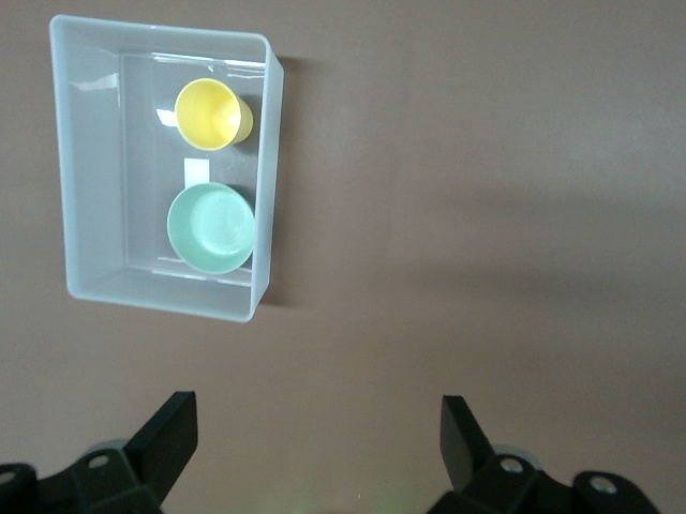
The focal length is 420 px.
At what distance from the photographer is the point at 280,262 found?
0.588 meters

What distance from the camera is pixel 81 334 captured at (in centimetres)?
64.5

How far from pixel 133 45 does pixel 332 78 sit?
0.249m

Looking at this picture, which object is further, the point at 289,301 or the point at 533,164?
the point at 289,301

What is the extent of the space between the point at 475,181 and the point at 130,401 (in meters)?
0.626

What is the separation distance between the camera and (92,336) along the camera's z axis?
0.644 metres

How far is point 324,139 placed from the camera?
1.778 feet

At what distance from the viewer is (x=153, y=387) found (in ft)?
2.152

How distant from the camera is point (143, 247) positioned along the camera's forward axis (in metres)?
0.603

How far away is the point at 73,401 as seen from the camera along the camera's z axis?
0.677 m

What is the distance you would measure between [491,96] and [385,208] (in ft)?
0.621

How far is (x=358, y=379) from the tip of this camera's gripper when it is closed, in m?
0.470

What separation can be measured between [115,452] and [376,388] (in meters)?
0.539

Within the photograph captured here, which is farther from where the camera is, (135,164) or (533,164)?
(135,164)

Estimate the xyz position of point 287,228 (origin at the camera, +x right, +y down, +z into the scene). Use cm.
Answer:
(-8.1, -4.6, 57.5)

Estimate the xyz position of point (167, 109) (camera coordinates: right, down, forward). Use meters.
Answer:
(-0.239, -0.204, 0.553)

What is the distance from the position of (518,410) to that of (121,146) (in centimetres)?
68.1

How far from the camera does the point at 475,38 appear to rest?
49.7 centimetres

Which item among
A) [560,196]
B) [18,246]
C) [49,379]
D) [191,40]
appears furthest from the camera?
[49,379]

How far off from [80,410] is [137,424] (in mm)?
98

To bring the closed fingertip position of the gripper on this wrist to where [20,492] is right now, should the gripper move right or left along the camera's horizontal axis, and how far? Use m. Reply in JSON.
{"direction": "left", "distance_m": 0.064}

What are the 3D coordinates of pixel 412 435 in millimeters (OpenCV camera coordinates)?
(101, 266, 634)

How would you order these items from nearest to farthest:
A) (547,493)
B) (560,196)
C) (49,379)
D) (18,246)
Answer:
1. (547,493)
2. (560,196)
3. (18,246)
4. (49,379)

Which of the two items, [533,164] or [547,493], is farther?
[533,164]

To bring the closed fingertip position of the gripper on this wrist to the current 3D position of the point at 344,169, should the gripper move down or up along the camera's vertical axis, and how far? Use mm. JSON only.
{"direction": "up", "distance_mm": 184}

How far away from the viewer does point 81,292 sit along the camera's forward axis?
522mm

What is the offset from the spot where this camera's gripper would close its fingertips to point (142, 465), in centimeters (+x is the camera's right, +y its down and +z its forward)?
(-4.6, -0.6, -5.1)
